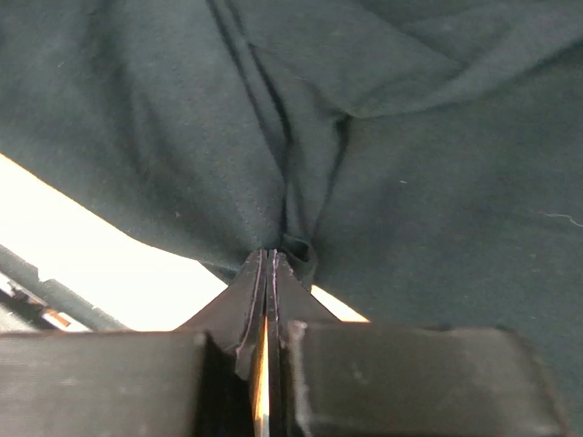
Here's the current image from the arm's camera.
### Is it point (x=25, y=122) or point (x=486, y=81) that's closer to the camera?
Point (x=486, y=81)

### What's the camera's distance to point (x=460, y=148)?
~5.6 in

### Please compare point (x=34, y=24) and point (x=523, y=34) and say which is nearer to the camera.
Point (x=523, y=34)

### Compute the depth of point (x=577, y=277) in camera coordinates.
~5.7 in

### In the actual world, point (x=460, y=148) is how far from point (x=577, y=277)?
~2.4 in

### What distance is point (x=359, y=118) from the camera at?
~5.6 in

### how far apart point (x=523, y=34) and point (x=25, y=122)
~7.3 in

